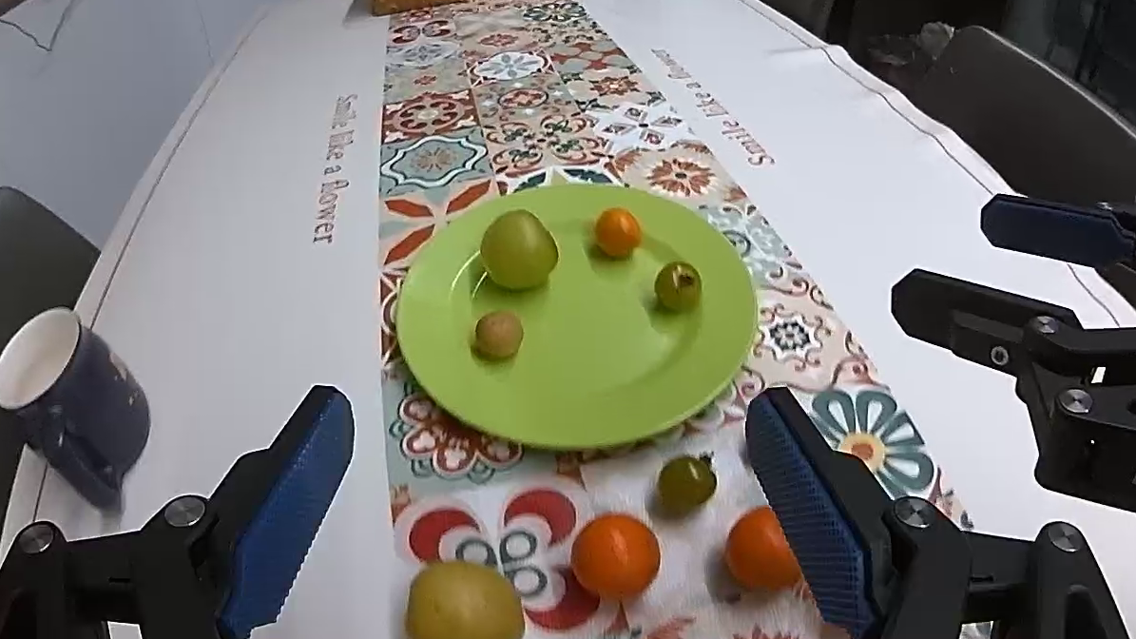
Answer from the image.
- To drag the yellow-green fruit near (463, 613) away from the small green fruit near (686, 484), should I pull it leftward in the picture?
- yes
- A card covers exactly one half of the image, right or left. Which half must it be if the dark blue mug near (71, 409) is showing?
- right
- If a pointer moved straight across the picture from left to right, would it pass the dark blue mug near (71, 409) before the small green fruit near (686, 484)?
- yes
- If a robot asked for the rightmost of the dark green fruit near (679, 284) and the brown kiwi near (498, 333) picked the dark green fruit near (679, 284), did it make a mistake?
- no
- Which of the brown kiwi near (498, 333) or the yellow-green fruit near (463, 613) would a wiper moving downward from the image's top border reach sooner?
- the brown kiwi
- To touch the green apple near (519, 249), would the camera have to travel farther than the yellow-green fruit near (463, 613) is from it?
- yes
